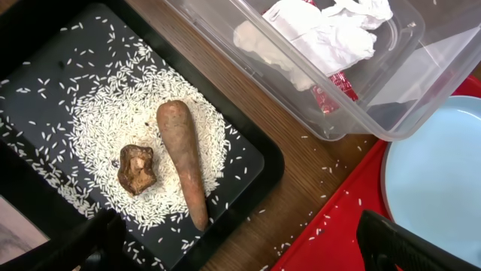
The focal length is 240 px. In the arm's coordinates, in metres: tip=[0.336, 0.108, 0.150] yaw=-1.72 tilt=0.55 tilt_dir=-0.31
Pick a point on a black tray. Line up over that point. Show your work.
Black tray: pixel (31, 22)
Spot straight below the gripper: (224, 181)
Error right in the picture ≈ -0.185 m
Error up in the picture ≈ 0.147 m
Picture right, in the arm's axes = (cos(yaw), sin(yaw)) = (cos(-1.72), sin(-1.72)) = (-0.149, -0.989)
Picture up, in the arm's axes = (-sin(yaw), cos(yaw)) = (0.989, -0.149)
Move = error right × picture right + error up × picture up = -0.185 × (-0.149, -0.989) + 0.147 × (0.989, -0.149) = (0.173, 0.161) m
New position = tip + move = (0.336, 0.108) + (0.173, 0.161) = (0.509, 0.269) m
Length of the move = √(0.173² + 0.161²) = 0.236 m
Lined up already (within 0.02 m)? 0.236 ≥ 0.02, so no
